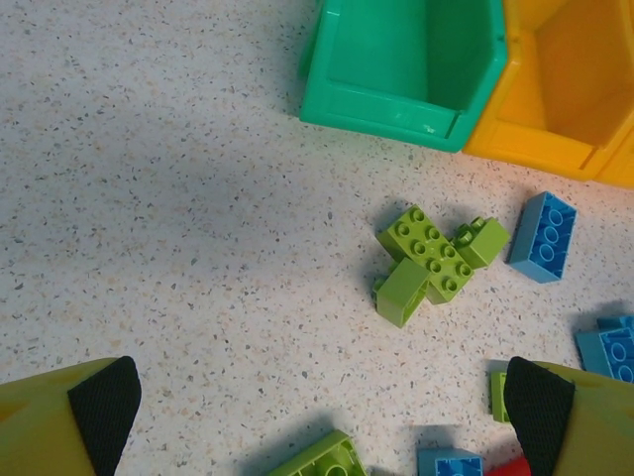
Prompt: If the two vertical halves of the frame changed places, would the blue brick at (x=543, y=235) be found to the left of the centre line?
Response: yes

Prompt: If a spotlight crossed the photo starting at the left edge, would it light the orange bin at (x=555, y=89) after or before lighting the centre?
Response: after

